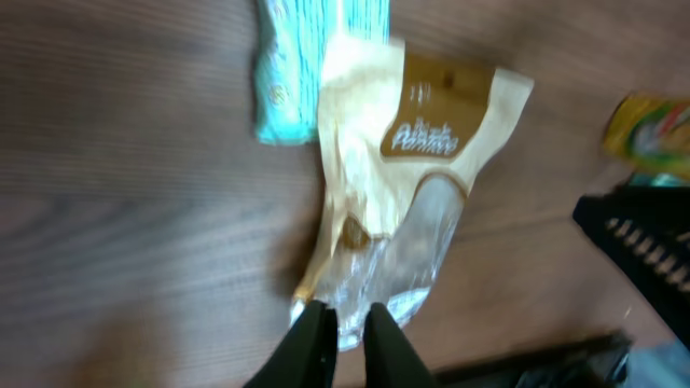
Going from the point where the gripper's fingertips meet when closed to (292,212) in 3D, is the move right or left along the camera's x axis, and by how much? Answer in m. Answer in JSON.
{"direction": "left", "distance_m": 0.035}

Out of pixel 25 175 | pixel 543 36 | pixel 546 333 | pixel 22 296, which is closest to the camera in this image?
pixel 25 175

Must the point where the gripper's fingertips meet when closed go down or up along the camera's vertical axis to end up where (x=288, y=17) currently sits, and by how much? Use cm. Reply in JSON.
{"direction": "up", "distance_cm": 11.4}

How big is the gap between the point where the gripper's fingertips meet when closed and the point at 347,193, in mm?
111

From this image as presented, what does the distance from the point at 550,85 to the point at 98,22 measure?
11.46 inches

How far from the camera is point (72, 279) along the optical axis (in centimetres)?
20.0

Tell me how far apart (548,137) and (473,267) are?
0.435 feet

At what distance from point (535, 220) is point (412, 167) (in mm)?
189

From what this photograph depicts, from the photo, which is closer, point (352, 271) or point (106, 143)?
point (106, 143)

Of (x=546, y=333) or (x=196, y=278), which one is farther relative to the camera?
(x=546, y=333)

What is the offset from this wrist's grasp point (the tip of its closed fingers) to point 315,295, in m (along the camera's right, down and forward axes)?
(-0.019, 0.031, 0.128)

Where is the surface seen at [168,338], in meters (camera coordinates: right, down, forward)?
(-0.124, 0.100, 0.242)

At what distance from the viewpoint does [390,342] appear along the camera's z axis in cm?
6.9

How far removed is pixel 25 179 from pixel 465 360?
420 millimetres

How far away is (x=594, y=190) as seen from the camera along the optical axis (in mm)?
349

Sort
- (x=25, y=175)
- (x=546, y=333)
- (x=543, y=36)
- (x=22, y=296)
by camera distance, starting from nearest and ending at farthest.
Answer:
(x=25, y=175) → (x=22, y=296) → (x=543, y=36) → (x=546, y=333)

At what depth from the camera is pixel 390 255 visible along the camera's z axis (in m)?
0.232

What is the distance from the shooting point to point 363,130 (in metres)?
0.187

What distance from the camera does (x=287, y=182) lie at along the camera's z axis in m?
0.223

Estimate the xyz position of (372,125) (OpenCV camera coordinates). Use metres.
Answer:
(0.014, -0.037, 0.188)

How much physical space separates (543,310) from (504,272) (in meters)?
0.116

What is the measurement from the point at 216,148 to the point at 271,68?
0.060 metres

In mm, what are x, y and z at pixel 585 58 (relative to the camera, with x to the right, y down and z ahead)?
(186, -106, 269)

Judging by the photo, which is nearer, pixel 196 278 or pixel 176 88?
pixel 176 88

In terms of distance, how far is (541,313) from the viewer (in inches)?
16.33

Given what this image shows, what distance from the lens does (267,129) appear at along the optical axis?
187 millimetres

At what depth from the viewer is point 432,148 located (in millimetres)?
212
